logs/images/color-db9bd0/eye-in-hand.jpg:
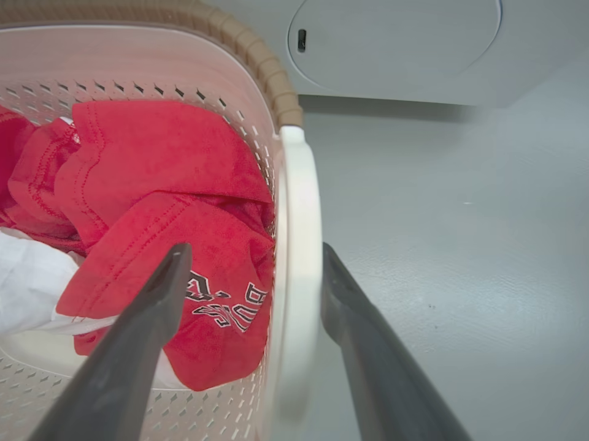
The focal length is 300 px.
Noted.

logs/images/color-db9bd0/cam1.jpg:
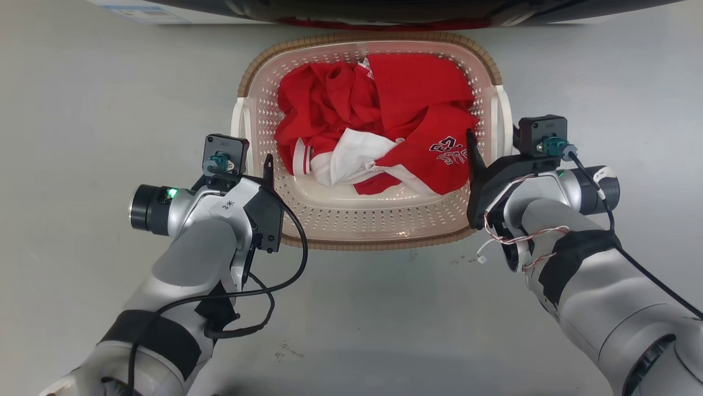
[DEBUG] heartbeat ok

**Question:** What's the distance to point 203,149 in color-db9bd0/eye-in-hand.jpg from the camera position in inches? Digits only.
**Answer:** 5.5

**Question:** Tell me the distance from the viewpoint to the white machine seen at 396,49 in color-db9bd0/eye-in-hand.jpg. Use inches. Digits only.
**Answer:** 8.2

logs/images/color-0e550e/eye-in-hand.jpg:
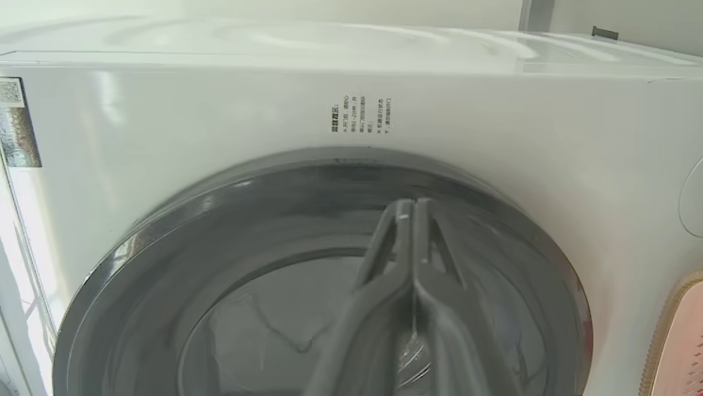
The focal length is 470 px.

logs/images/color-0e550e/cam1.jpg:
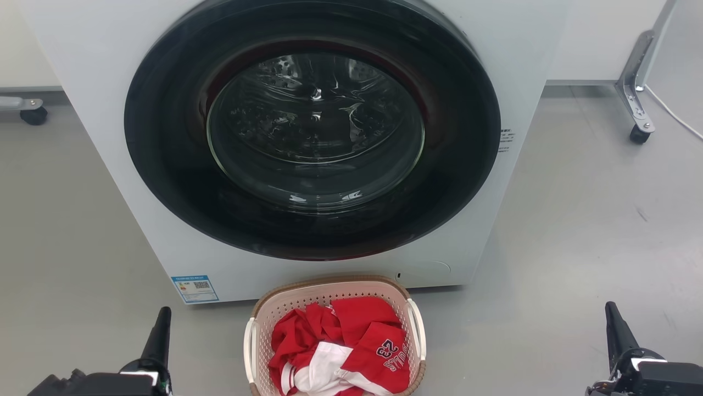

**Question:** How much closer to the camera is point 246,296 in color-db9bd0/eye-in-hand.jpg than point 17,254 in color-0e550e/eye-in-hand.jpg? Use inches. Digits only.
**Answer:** 11.8

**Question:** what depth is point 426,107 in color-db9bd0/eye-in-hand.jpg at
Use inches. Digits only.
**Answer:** 9.9

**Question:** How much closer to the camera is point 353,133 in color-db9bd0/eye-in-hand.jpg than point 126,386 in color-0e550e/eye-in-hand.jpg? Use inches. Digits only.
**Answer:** 7.1

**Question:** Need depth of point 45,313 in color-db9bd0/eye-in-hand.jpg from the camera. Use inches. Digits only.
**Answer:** 6.2

